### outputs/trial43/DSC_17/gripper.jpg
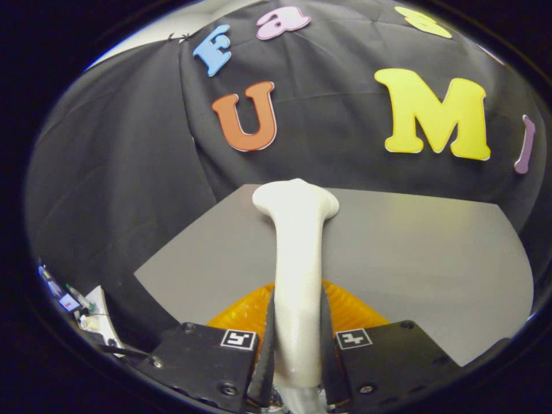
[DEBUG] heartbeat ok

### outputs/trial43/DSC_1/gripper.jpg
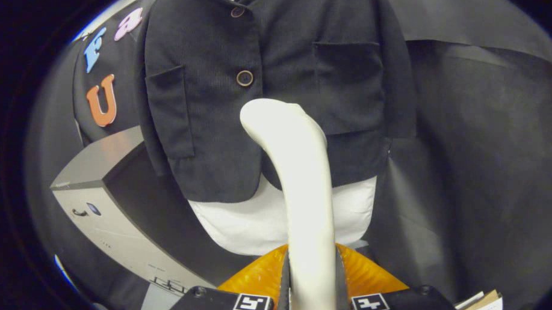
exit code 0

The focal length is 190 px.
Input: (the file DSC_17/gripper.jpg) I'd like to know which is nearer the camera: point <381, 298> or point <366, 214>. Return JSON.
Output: {"value": "point <381, 298>"}
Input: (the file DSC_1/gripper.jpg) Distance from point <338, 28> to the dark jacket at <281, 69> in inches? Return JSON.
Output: {"value_in": 3.6}
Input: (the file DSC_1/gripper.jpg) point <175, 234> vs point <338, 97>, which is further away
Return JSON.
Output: {"value": "point <175, 234>"}
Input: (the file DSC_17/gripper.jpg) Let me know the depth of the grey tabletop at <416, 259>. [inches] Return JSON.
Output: {"value_in": 5.2}
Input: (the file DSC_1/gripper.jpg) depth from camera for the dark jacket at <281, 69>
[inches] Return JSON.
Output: {"value_in": 7.6}
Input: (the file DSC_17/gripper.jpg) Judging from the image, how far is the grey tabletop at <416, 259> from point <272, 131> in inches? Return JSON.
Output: {"value_in": 22.4}
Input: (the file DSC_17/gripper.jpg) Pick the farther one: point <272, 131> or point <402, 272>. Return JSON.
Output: {"value": "point <272, 131>"}
